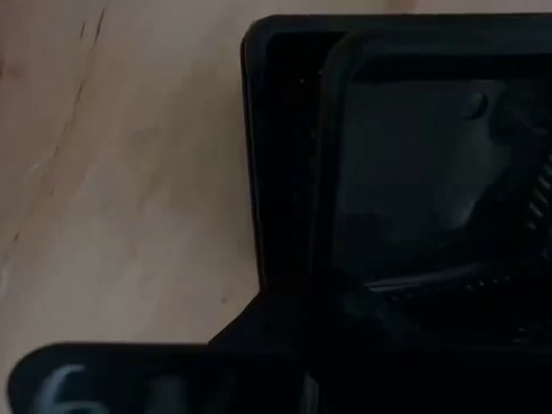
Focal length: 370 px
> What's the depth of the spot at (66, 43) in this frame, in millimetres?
138 millimetres
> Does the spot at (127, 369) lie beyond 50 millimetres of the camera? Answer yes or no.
no
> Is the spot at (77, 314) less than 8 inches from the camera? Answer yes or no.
yes
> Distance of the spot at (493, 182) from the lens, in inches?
6.6 inches
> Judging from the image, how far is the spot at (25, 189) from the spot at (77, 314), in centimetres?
5.7 centimetres
